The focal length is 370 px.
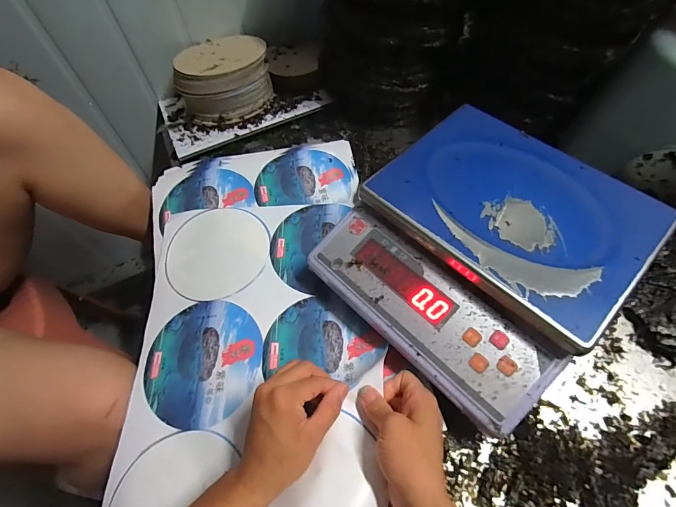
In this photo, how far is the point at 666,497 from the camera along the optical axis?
0.353 meters

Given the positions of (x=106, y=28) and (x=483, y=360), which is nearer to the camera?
(x=483, y=360)

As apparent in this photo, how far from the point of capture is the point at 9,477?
930mm

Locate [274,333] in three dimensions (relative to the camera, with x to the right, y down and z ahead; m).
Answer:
(-0.078, 0.098, 0.455)

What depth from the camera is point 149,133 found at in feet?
2.486

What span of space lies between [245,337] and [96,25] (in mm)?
557

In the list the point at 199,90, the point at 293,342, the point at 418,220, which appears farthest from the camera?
the point at 199,90

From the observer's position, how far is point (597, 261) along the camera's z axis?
365 mm

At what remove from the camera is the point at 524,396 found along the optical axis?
0.344 m

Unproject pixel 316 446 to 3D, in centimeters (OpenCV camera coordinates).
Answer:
(-1.9, 17.7, 34.1)

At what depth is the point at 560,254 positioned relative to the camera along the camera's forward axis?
372mm

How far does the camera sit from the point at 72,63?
0.621 m

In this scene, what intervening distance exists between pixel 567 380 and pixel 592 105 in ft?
1.263

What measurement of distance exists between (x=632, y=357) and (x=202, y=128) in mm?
697

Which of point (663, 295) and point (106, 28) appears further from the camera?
point (106, 28)

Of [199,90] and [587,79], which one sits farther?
[199,90]

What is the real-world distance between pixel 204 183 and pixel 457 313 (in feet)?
1.410

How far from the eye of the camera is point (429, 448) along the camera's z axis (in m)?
0.307

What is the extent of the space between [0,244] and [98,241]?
474 millimetres

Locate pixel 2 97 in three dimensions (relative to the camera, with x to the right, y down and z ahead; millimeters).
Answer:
(-341, -158, 378)

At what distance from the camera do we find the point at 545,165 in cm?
42.9

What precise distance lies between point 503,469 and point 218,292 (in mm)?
380

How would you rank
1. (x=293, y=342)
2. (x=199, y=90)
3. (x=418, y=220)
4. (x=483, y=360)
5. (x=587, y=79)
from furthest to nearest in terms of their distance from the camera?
1. (x=199, y=90)
2. (x=587, y=79)
3. (x=293, y=342)
4. (x=418, y=220)
5. (x=483, y=360)
